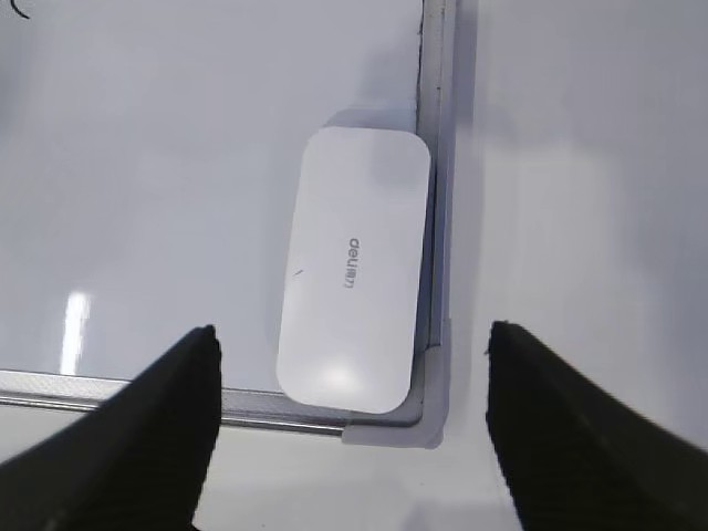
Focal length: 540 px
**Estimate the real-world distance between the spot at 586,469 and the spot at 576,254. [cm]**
22 cm

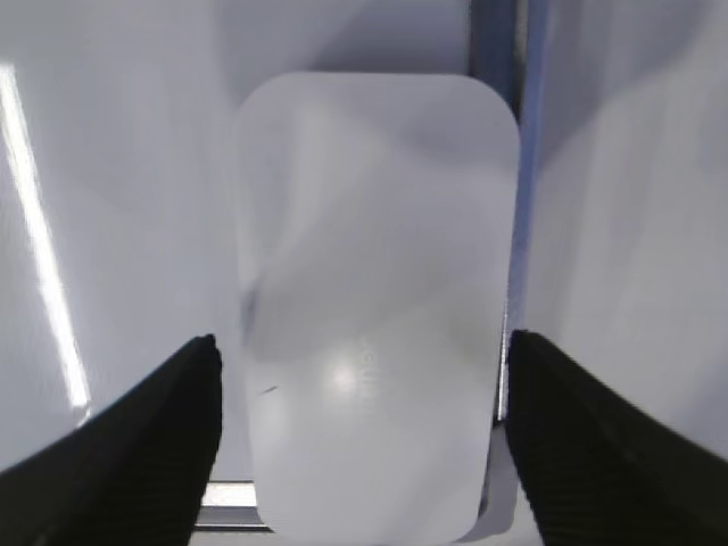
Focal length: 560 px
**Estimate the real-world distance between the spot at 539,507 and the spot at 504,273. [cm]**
5 cm

